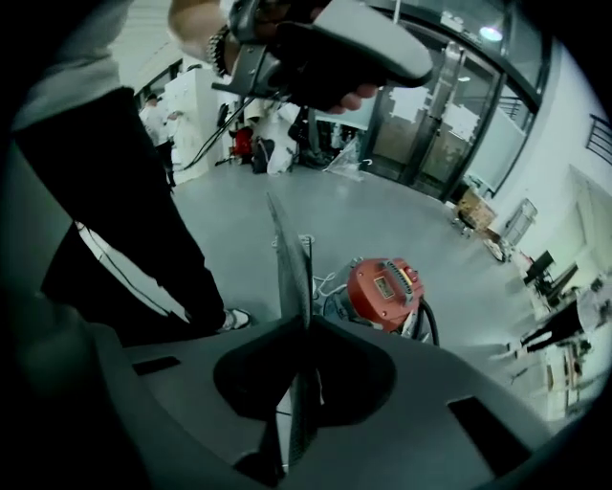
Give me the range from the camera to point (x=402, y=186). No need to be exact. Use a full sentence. The camera is separated from point (x=402, y=186) by 2.0m.
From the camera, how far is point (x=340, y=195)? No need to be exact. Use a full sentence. Point (x=340, y=195) appears at a camera distance of 1.5m.
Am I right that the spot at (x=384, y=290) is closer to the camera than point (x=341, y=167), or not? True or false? True
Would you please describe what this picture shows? A wide, fisheye view from a gripper shows a room with a grey floor, a red rounded machine on the floor, a person in dark trousers standing close by holding a device, and other people and assorted items in the background.
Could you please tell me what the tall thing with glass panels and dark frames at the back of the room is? It is a set of glass doors.
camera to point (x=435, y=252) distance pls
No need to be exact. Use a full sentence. Point (x=435, y=252) sits 1.1m from the camera.
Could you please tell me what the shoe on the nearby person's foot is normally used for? A shoe is normally worn to protect and support the foot while walking.
